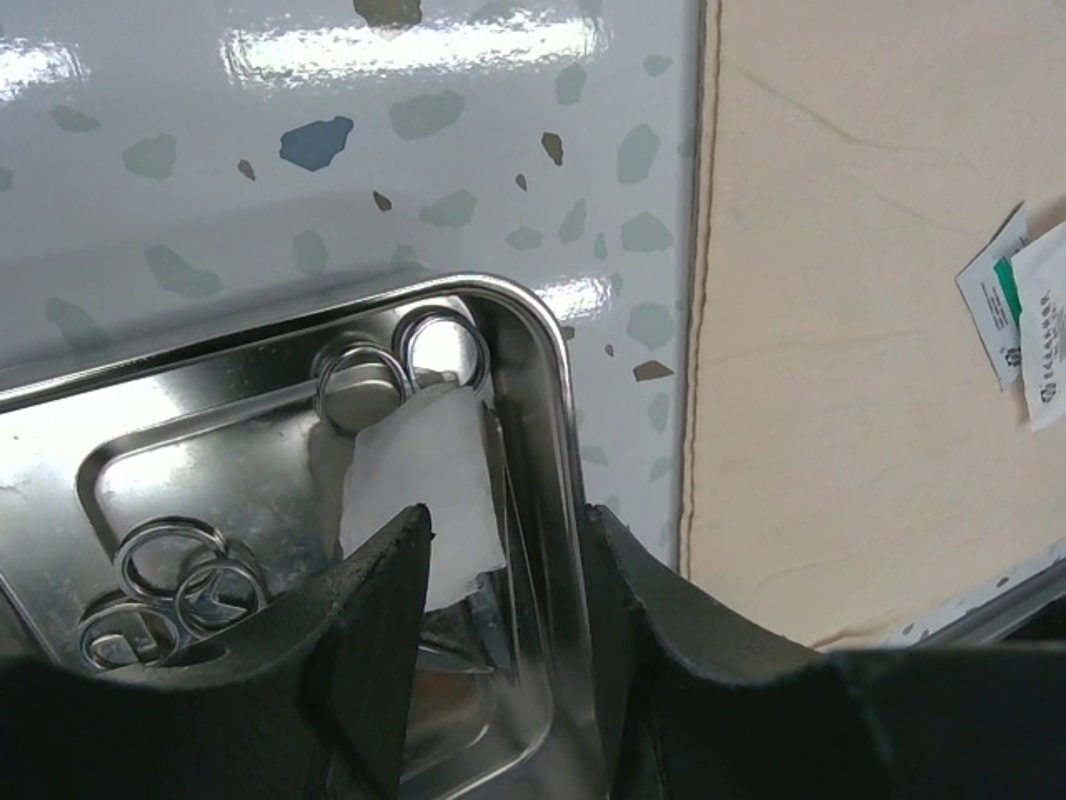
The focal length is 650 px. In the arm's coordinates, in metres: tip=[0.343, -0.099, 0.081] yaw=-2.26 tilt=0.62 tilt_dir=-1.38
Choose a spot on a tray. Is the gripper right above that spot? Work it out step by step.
Tray: at (205, 432)
Where the gripper would land: (441, 428)
Offset right in the picture ≈ -0.063 m
Offset up in the picture ≈ 0.004 m
Picture right, in the arm's axes = (cos(yaw), sin(yaw)) = (cos(-2.26), sin(-2.26)) = (-0.636, -0.772)
Picture up, in the arm's axes = (-sin(yaw), cos(yaw)) = (0.772, -0.636)
Move = offset right × picture right + offset up × picture up = -0.063 × (-0.636, -0.772) + 0.004 × (0.772, -0.636) = (0.043, 0.046) m
Goal = tip + move = (0.343, -0.099) + (0.043, 0.046) = (0.386, -0.053) m
Distance to move = √(0.043² + 0.046²) = 0.063 m
Lined up (within 0.02 m)? 0.063 ≥ 0.02, so no
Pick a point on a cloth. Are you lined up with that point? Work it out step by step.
Cloth: at (868, 479)
Where the gripper would land: (441, 428)
Offset right in the picture ≈ 0.220 m
Offset up in the picture ≈ -0.073 m
Picture right, in the arm's axes = (cos(yaw), sin(yaw)) = (cos(-2.26), sin(-2.26)) = (-0.636, -0.772)
Picture up, in the arm's axes = (-sin(yaw), cos(yaw)) = (0.772, -0.636)
Move = offset right × picture right + offset up × picture up = 0.220 × (-0.636, -0.772) + (-0.073) × (0.772, -0.636) = (-0.196, -0.123) m
Goal = tip + move = (0.343, -0.099) + (-0.196, -0.123) = (0.147, -0.222) m
Distance to move = √((-0.196)² + (-0.123)²) = 0.231 m
Lined up (within 0.02 m)? 0.231 ≥ 0.02, so no
